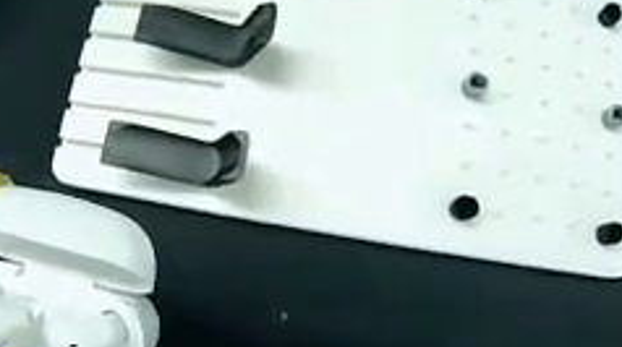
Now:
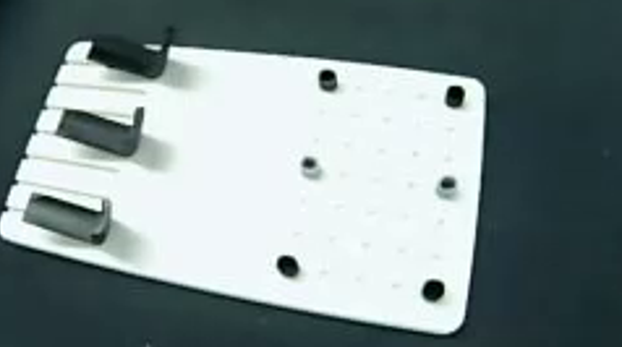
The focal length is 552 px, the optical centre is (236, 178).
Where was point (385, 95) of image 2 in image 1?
[540, 5]
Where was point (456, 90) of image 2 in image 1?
[610, 6]
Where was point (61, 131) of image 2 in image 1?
[141, 34]
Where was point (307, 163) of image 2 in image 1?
[473, 80]
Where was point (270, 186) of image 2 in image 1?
[434, 109]
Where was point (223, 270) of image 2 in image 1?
[389, 215]
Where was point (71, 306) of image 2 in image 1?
[171, 268]
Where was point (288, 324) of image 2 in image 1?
[457, 275]
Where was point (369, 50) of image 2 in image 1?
out of view
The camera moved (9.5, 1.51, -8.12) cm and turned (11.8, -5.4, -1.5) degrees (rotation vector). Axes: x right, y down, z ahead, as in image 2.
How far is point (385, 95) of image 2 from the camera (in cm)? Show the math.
Same point in image 1: (540, 5)
Lens distortion: too large to triangulate
Depth ≈ 33.2 cm
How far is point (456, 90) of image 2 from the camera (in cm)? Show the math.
Same point in image 1: (610, 6)
Lens distortion: too large to triangulate
Depth ≈ 31.4 cm
